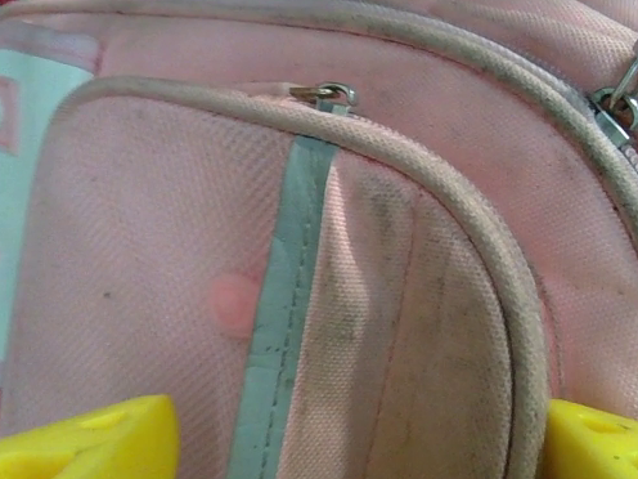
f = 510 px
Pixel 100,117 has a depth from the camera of 129 mm.
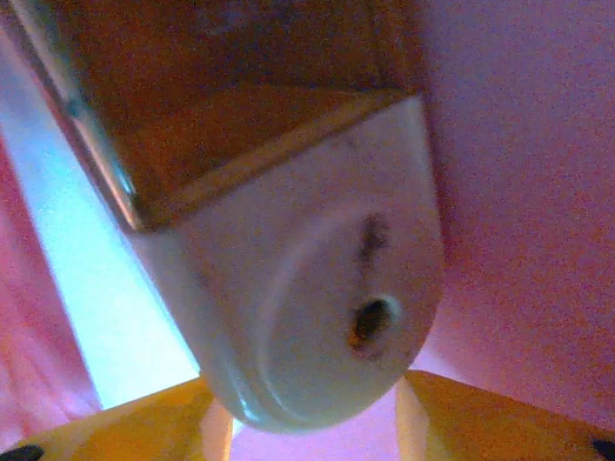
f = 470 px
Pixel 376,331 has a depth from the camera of 75 mm.
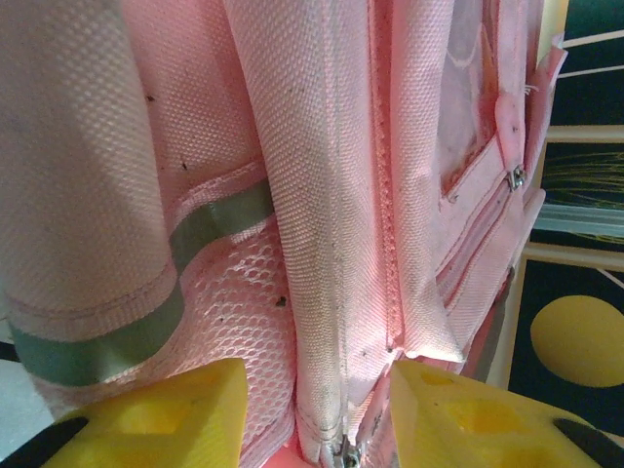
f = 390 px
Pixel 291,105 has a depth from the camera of 77 mm.
